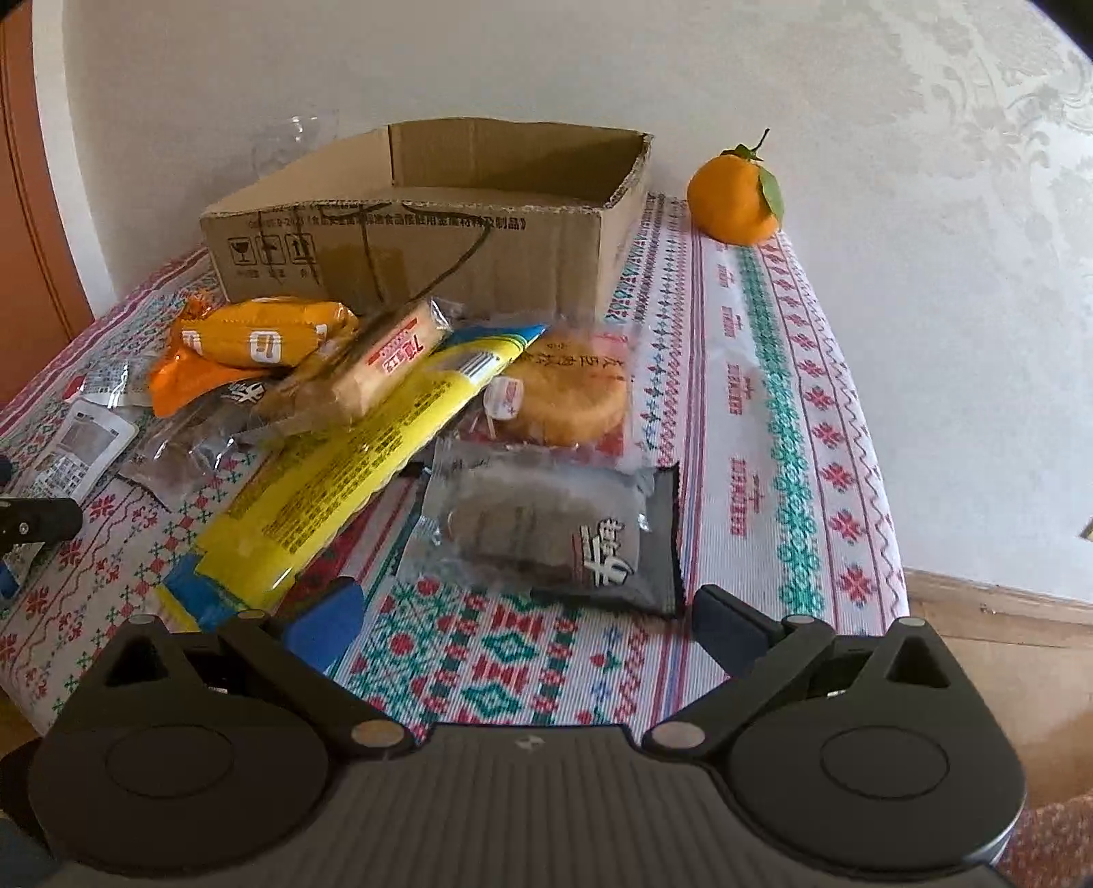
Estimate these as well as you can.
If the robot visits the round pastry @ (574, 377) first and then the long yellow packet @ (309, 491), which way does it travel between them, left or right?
Left.

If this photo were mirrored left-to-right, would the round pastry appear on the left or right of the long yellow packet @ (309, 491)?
Left.

